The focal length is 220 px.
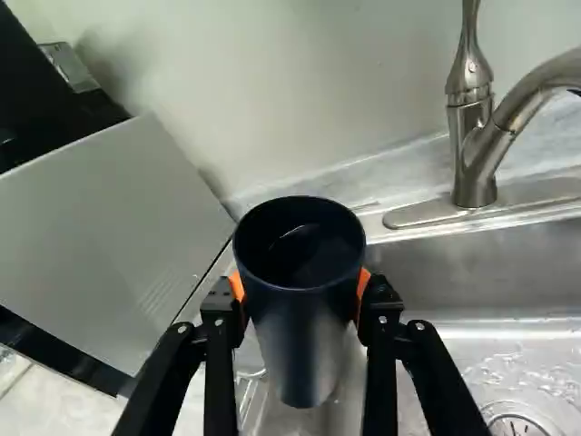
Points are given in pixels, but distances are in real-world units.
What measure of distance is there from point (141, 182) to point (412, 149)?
471mm

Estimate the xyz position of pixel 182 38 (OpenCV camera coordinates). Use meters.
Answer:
(-0.205, -0.334, 0.377)

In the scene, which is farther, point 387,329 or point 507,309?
point 507,309

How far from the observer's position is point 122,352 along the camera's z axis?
0.307 m

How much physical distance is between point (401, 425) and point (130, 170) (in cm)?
59.8

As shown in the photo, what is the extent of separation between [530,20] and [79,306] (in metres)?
0.695

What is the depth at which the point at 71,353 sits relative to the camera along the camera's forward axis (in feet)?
0.861

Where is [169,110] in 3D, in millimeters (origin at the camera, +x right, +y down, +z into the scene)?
(-281, -255, 471)

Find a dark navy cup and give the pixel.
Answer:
(304, 341)

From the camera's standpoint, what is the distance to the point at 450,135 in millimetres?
281

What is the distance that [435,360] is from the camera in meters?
0.100

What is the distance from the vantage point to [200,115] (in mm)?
463

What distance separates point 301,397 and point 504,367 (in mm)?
384

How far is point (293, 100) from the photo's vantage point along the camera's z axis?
0.398 metres

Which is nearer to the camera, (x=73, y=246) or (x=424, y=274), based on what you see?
(x=73, y=246)

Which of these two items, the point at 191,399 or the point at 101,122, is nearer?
the point at 191,399

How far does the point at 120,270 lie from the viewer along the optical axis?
1.057 feet

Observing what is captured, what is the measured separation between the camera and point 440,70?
1.051 feet
